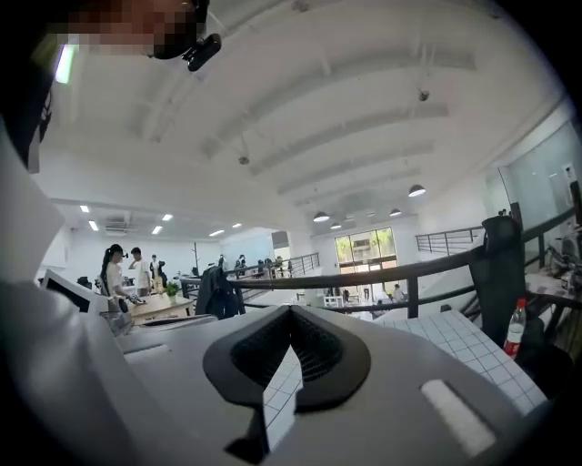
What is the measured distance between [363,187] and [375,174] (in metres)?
0.648

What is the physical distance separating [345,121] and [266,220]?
10.725 ft

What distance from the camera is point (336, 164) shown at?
11.901 ft

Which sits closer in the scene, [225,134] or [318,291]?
[225,134]

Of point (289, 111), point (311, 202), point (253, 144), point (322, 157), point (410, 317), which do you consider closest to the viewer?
point (410, 317)

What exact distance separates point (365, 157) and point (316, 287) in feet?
13.056

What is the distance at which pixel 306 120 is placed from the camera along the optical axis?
2278 mm

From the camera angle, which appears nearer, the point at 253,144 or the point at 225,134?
the point at 225,134

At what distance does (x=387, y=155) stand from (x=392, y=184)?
1.662 meters

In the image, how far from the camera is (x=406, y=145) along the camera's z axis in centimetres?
268.8

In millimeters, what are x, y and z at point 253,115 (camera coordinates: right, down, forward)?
(-672, -2034, 1866)

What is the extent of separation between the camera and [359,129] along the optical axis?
2.370m

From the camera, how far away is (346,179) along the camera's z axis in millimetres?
4238

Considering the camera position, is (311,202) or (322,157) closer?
(322,157)

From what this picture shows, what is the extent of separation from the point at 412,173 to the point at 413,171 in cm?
11.0

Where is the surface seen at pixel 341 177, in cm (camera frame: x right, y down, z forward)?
(156.4, -184.8, 410.0)

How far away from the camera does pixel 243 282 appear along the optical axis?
1.184m

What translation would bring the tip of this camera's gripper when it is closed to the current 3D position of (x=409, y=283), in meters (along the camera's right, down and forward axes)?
(0.699, 0.237, 0.540)

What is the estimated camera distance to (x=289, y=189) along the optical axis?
4.537m

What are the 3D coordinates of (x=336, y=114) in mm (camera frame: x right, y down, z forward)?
(873, -2380, 2143)

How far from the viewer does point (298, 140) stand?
2.789m

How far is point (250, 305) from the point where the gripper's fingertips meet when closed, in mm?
1378

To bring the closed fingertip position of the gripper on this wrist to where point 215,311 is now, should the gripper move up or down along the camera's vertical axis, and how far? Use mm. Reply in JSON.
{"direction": "down", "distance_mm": 645}

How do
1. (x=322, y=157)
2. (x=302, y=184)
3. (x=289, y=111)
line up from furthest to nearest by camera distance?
(x=302, y=184), (x=322, y=157), (x=289, y=111)

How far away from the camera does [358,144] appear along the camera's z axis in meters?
2.905

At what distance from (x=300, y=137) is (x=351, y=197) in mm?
3443

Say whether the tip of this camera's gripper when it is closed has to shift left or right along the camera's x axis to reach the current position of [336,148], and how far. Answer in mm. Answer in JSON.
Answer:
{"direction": "right", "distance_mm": 1105}
